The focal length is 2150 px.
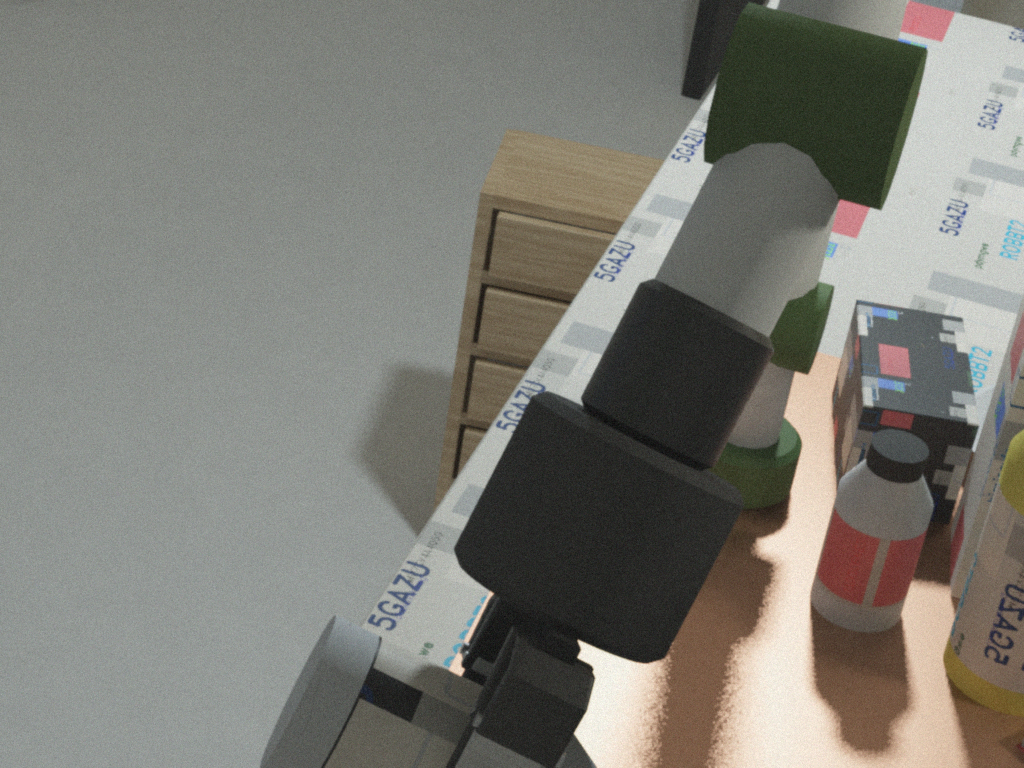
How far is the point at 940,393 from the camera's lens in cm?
122.2

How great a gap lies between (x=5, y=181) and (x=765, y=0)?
1.652m

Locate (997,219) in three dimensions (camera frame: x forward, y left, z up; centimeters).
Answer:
(158.2, -35.7, 12.1)

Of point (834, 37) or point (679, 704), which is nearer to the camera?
point (834, 37)

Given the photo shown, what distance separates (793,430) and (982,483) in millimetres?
126

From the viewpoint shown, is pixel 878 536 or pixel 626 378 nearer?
pixel 626 378

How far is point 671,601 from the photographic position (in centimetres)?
65.0

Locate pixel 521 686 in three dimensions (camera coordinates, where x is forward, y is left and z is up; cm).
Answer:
(61.8, -0.3, -8.7)

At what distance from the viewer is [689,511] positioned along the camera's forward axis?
0.641 m

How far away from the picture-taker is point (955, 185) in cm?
162.1

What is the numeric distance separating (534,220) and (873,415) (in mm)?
1127

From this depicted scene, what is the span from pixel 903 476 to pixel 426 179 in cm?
230.9

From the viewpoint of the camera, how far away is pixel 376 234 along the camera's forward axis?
3185mm

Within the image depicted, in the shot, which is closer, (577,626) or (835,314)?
(577,626)

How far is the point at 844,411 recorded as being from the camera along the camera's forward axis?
1271 millimetres

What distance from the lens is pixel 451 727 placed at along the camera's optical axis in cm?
65.4

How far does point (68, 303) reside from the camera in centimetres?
290.6
